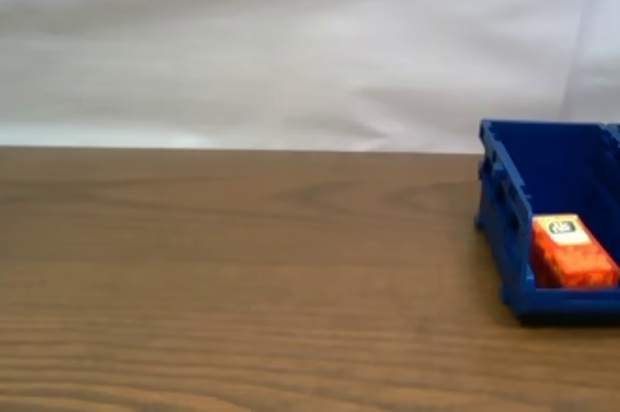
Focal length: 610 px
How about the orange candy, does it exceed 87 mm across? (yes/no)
no
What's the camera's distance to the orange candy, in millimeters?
371 mm
